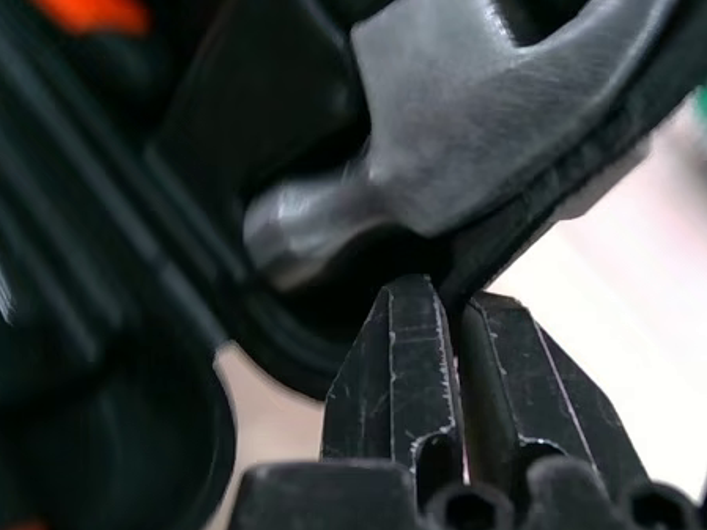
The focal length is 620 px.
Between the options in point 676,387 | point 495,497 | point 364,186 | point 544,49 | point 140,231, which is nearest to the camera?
point 495,497

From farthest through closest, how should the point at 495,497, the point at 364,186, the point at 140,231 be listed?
the point at 140,231 → the point at 364,186 → the point at 495,497

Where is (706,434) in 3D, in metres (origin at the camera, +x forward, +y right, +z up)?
(0.222, 0.132, -0.064)

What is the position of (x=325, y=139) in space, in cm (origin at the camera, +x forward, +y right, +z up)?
(11.4, -0.5, 2.3)

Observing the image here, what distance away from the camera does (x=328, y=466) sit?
6.2 cm

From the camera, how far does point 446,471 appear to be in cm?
6.6

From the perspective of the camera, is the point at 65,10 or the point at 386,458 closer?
the point at 386,458

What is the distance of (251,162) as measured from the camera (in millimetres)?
127

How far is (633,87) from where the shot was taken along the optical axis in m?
0.079

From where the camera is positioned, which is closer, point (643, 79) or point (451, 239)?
point (643, 79)

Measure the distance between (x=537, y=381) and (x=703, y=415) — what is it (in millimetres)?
196

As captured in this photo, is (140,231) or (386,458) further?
(140,231)

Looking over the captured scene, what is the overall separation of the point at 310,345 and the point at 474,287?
0.045 meters

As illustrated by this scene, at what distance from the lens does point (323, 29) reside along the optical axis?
0.107 m

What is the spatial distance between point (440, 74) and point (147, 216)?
0.077 meters

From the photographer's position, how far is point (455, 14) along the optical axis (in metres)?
0.090

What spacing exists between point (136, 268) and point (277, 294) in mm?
30

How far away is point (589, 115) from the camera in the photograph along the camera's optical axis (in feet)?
0.266

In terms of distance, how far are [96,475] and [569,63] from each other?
0.106m

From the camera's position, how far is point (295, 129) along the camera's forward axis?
11.7 centimetres

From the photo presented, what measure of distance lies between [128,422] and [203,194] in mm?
50

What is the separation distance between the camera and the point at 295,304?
141 mm

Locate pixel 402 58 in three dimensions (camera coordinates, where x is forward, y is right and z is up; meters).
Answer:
(0.097, 0.008, 0.032)
